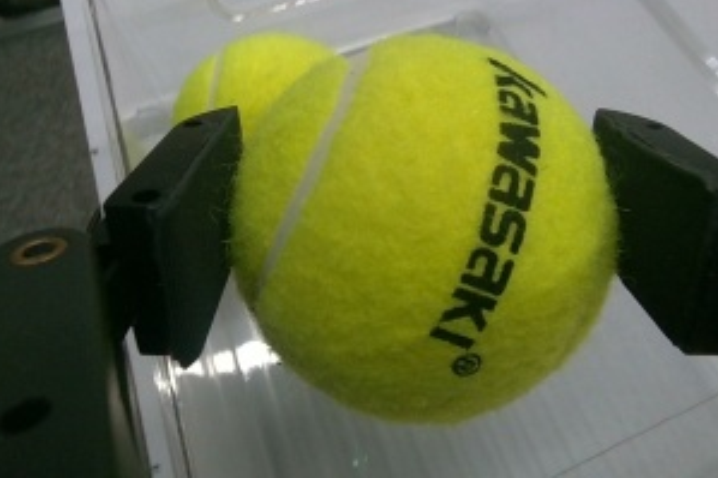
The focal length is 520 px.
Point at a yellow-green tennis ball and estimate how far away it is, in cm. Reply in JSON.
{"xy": [426, 207], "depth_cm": 7.5}
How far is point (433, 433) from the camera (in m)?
0.16
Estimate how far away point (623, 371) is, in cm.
17.4
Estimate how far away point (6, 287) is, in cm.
6.6
